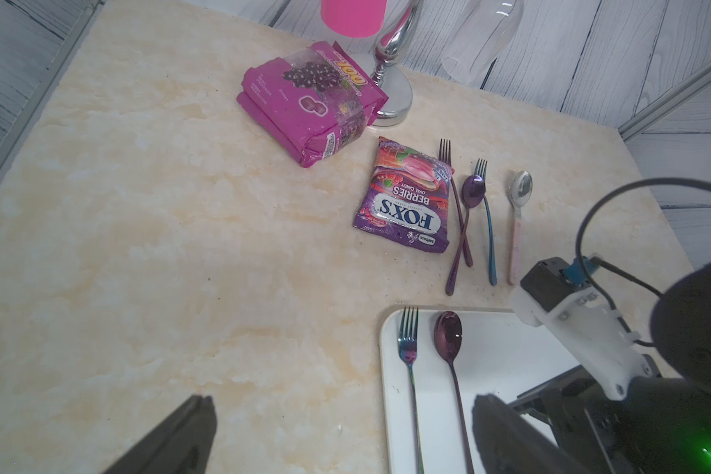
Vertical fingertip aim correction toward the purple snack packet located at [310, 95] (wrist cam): Up
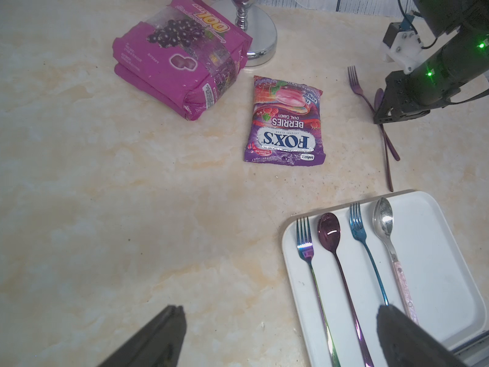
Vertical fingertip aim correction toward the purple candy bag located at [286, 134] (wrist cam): Up
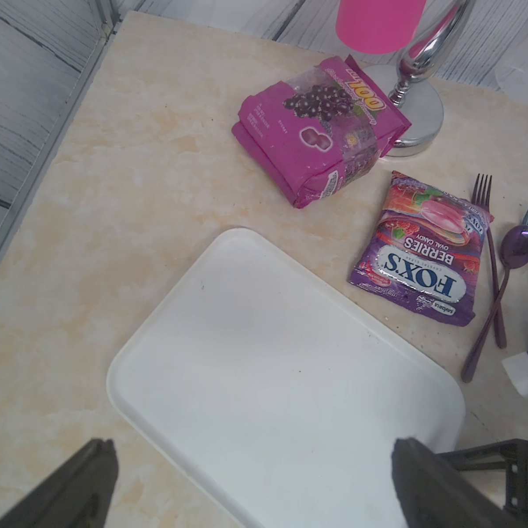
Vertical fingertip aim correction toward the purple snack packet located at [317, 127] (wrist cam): Up
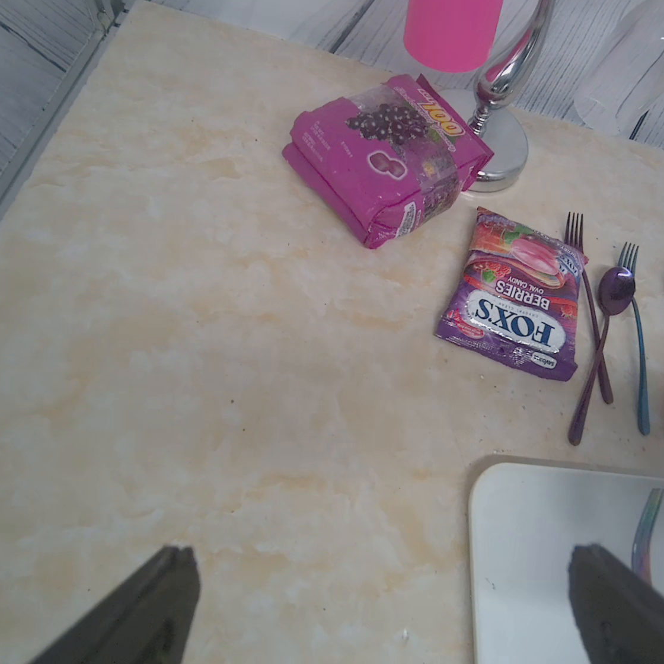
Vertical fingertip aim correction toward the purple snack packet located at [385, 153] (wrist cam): Up
